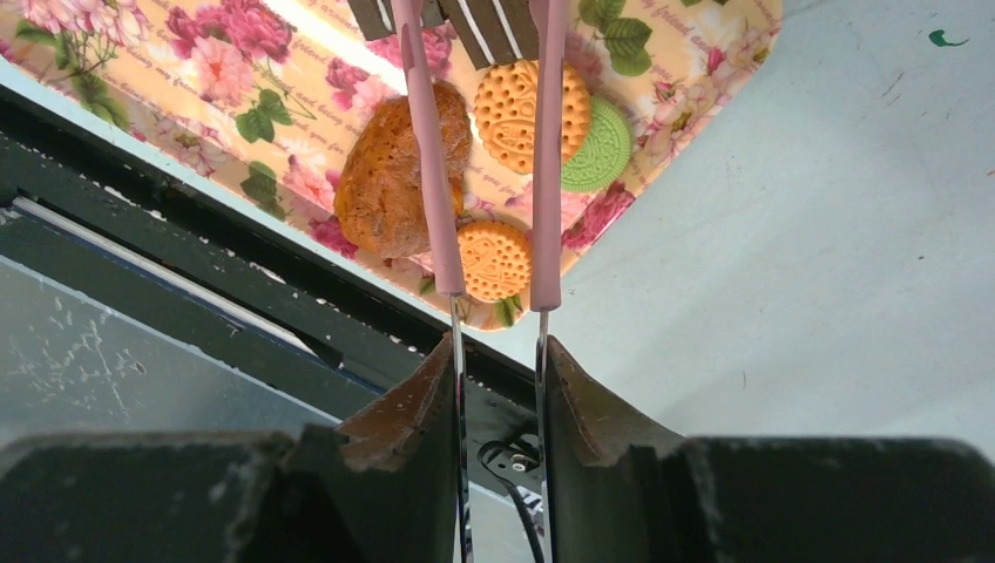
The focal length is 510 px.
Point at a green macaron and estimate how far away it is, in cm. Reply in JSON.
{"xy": [598, 161], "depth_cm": 21.9}
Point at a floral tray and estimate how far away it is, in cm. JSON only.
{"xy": [239, 85], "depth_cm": 23.9}
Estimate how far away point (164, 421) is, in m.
0.48
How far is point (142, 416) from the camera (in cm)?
48.2
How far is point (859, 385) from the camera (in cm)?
28.5
